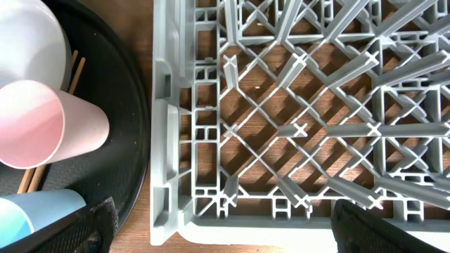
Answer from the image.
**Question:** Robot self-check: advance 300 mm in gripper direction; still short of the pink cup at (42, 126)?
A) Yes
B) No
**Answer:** B) No

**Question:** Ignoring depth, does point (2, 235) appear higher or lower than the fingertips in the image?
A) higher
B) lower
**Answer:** B) lower

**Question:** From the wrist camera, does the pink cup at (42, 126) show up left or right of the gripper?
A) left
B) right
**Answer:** A) left

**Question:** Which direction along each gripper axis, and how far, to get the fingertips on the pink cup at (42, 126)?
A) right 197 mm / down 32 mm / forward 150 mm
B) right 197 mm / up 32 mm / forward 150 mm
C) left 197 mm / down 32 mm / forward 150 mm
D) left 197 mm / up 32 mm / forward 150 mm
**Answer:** C) left 197 mm / down 32 mm / forward 150 mm

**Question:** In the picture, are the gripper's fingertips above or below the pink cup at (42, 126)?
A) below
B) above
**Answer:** A) below

